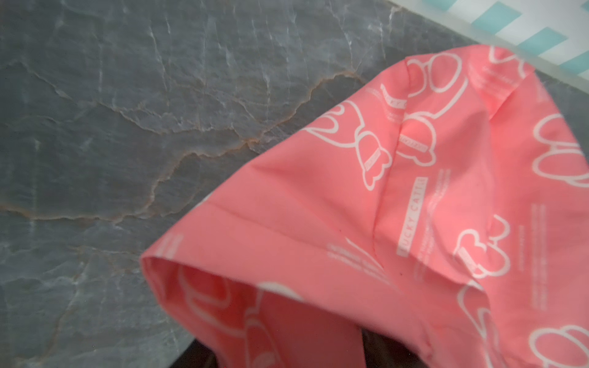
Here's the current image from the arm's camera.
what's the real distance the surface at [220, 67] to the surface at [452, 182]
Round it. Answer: 15 centimeters
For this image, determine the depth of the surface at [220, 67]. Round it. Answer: 12 centimeters
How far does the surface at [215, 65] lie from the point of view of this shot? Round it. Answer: 12 centimeters
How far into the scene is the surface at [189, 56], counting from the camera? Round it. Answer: 12 centimeters
